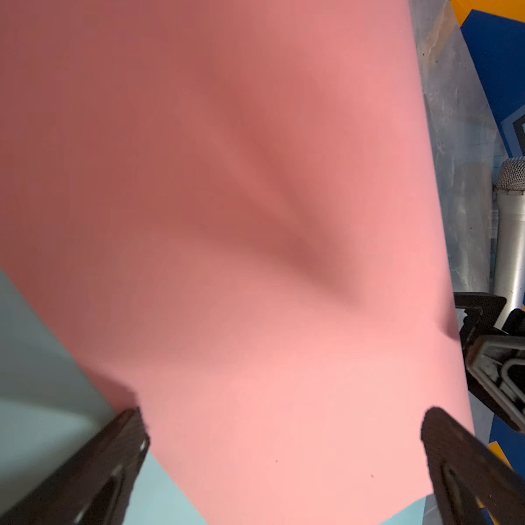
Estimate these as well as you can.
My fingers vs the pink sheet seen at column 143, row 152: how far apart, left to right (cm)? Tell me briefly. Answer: 4.3 centimetres to the left, approximately.
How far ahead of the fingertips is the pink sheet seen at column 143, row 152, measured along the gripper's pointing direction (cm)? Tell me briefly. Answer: Something like 3.2 centimetres.
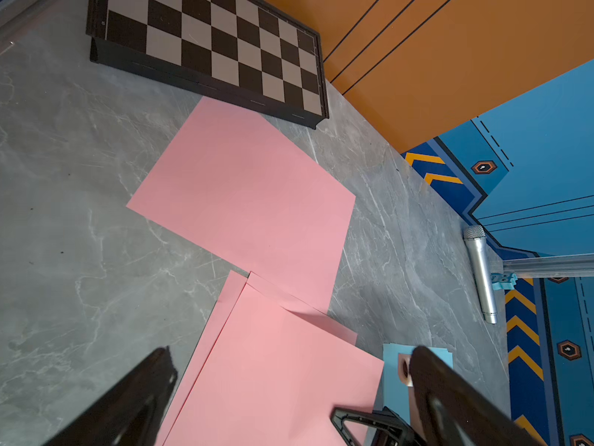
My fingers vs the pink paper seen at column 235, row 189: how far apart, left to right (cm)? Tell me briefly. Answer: 7.8 centimetres to the left, approximately.
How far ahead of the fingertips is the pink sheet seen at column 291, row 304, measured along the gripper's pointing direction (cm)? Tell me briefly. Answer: Something like 19.9 centimetres.
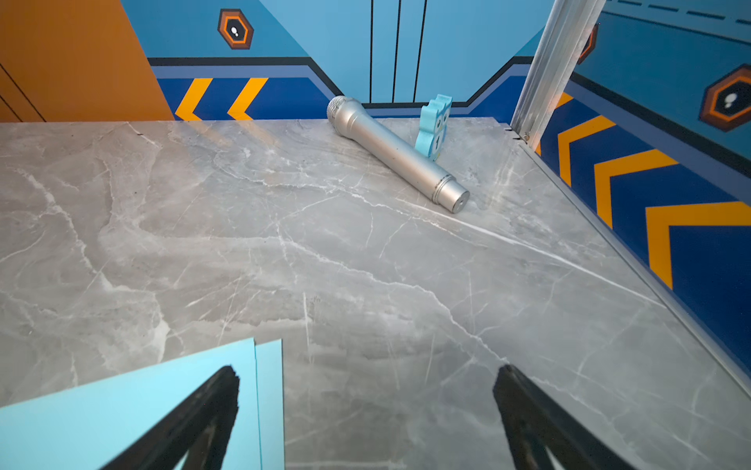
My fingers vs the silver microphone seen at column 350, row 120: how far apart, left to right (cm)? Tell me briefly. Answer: 2.5 centimetres to the left, approximately.
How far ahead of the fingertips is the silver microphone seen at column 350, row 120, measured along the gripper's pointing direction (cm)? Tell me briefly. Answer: Something like 30.6 centimetres.
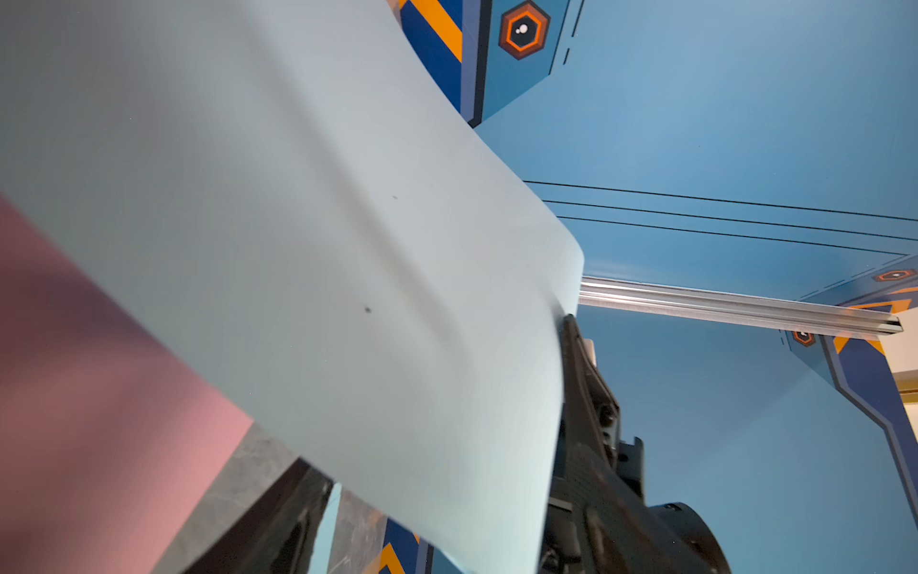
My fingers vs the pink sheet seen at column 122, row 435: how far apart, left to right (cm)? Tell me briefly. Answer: 8.5 centimetres to the left, approximately.
